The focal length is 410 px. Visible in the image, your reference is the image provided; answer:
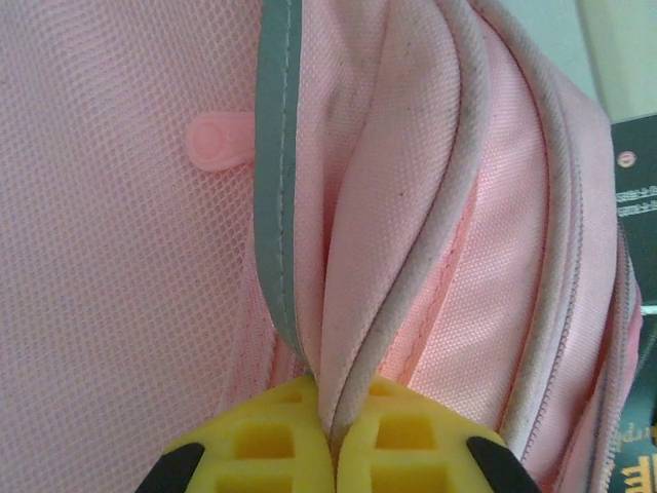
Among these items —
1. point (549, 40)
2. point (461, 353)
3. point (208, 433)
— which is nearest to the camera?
point (208, 433)

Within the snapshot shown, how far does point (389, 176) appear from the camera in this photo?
7.5 centimetres

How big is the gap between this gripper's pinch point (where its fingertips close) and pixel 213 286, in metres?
0.04

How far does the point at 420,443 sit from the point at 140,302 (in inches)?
3.37

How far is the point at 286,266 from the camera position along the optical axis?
0.08 m

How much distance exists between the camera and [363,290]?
0.07m

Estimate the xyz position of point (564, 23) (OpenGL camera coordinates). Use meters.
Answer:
(0.308, 0.292, -0.523)

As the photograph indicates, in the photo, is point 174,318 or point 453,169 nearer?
point 453,169

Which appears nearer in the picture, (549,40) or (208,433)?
(208,433)

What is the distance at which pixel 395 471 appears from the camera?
59 mm

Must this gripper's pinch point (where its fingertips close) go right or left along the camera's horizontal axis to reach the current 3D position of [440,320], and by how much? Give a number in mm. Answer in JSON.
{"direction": "right", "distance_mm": 25}

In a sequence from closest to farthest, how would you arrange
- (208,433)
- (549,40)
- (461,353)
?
(208,433) < (461,353) < (549,40)

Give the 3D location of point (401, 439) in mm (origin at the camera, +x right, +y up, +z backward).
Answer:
(13, -34, -72)

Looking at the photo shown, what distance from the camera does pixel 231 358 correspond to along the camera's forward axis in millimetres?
110

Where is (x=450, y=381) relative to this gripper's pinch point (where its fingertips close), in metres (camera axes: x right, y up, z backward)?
(0.028, 0.002, -0.005)

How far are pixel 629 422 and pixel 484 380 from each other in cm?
14.5

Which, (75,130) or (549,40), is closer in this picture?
(75,130)

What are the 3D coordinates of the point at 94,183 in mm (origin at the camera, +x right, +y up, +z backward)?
(-67, 18, -114)

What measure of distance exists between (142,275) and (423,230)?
8.2 centimetres

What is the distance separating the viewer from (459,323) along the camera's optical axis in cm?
9.7

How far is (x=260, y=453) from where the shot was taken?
68 mm

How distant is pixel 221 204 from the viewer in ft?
0.36

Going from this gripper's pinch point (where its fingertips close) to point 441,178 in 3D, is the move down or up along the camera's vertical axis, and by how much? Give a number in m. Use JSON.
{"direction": "up", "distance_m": 0.047}

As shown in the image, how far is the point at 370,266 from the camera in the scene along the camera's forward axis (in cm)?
7.4

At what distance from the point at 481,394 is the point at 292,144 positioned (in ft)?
0.25

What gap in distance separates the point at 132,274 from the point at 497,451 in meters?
0.10

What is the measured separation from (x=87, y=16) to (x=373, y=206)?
0.10 meters
